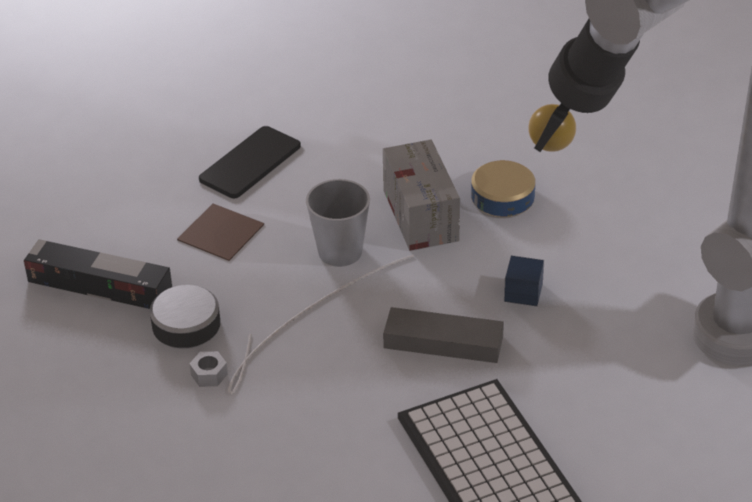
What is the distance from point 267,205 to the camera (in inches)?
91.52

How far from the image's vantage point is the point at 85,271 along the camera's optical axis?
2176 millimetres

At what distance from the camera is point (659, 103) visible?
8.119ft

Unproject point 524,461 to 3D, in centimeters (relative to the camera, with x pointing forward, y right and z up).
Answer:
(195.8, 16.8, -23.7)

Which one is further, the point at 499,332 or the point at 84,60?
the point at 84,60

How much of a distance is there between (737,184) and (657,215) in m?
0.351

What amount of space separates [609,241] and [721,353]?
9.89 inches

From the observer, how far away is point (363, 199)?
2213mm

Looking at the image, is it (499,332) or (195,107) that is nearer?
(499,332)

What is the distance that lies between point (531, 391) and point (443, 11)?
0.805m

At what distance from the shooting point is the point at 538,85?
8.247ft

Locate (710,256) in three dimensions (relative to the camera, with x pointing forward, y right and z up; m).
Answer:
(2.016, 0.388, -0.007)

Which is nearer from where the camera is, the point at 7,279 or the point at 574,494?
the point at 574,494

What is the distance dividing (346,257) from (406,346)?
6.75 inches

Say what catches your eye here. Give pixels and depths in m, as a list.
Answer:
- phone (249, 161): 2.382 m
- can (503, 188): 2.287 m

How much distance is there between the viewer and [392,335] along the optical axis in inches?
82.74

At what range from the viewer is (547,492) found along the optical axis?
192.4 cm

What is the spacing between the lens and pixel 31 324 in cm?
216.4
